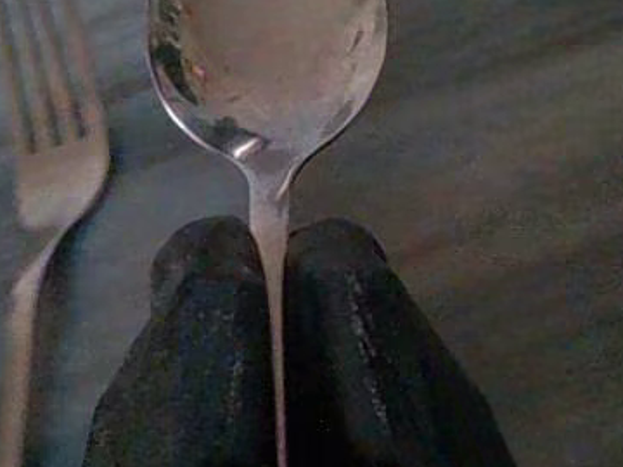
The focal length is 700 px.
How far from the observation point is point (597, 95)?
0.11m

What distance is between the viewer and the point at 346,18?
0.368ft

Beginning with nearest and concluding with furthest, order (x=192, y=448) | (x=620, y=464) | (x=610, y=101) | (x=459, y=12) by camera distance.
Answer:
(x=192, y=448)
(x=620, y=464)
(x=610, y=101)
(x=459, y=12)

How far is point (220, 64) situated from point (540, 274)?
0.06 meters

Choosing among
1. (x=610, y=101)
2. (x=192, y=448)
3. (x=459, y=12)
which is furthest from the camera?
(x=459, y=12)

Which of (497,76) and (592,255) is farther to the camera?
(497,76)

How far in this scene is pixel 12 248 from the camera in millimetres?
127

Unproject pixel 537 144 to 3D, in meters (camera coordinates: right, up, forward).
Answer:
(0.034, 0.014, 0.110)

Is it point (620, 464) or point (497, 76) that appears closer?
point (620, 464)

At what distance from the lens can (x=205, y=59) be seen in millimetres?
110

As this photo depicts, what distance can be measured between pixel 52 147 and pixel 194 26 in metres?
0.05

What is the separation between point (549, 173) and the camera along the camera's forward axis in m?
0.11

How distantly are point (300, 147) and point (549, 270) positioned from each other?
0.133 feet

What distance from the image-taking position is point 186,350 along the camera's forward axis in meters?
0.07

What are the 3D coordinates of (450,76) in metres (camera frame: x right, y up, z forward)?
(0.024, 0.027, 0.122)

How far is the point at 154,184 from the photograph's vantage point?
0.415 feet

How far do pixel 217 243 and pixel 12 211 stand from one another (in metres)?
0.07

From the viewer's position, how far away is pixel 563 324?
0.299 ft

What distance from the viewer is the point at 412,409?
6.6 cm

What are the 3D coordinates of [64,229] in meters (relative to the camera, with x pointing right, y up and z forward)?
(-0.046, 0.001, 0.125)

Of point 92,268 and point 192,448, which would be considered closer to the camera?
point 192,448

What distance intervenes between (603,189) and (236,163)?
54mm
